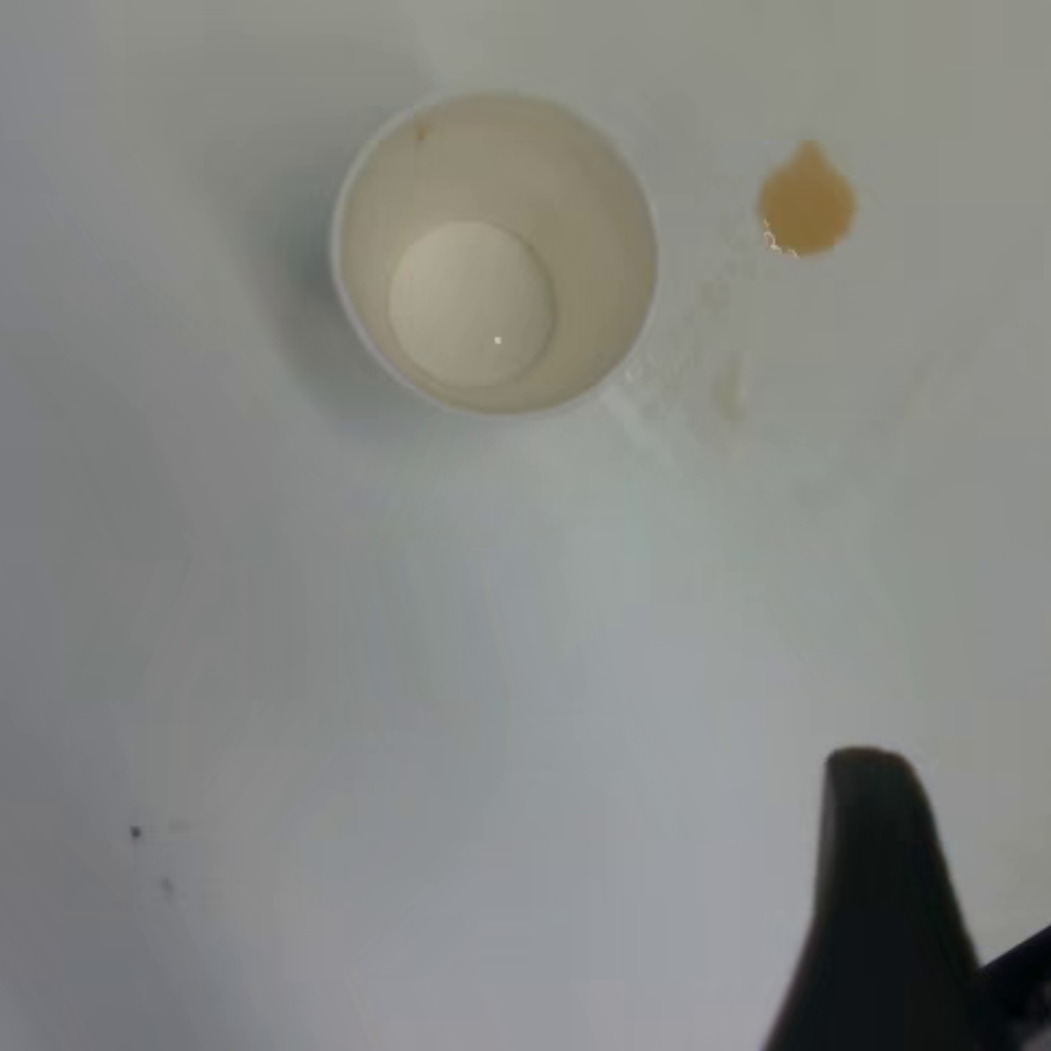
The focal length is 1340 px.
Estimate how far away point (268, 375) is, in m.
0.47
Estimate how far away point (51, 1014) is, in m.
0.46
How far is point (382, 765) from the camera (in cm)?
48.2
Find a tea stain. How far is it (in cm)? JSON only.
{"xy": [806, 195], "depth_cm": 51.0}
